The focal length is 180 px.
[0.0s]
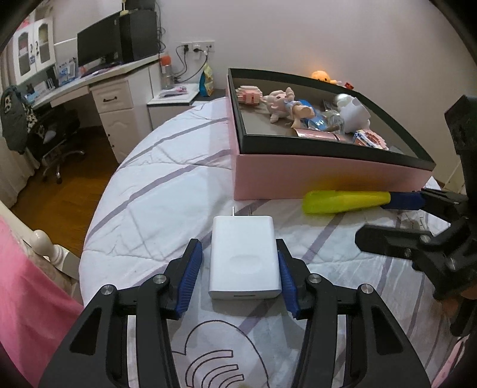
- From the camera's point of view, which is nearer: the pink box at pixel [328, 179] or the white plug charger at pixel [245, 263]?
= white plug charger
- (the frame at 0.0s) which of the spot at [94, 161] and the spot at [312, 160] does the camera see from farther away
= spot at [94, 161]
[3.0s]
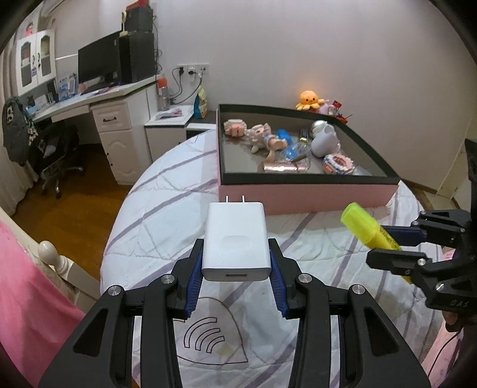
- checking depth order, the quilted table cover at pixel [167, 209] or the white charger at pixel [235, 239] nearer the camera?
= white charger
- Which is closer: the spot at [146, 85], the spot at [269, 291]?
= spot at [269, 291]
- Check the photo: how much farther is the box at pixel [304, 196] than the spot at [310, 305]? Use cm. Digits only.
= 13.3
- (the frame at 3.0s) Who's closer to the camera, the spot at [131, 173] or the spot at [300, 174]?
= spot at [300, 174]
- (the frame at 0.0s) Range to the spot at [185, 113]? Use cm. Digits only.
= 25.1
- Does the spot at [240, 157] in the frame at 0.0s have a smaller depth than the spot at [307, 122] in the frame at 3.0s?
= yes
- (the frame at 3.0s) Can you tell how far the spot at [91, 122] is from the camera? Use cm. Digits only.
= 142.0
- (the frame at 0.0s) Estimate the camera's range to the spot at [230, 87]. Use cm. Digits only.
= 18.7
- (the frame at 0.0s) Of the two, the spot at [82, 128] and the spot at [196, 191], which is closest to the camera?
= spot at [196, 191]
